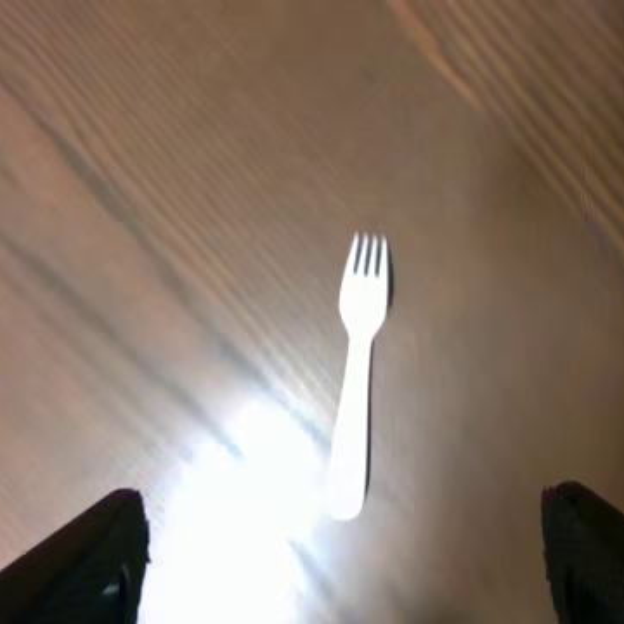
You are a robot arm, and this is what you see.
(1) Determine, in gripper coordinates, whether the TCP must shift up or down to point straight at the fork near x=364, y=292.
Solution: Down.
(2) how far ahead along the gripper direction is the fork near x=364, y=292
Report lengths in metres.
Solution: 0.21 metres.
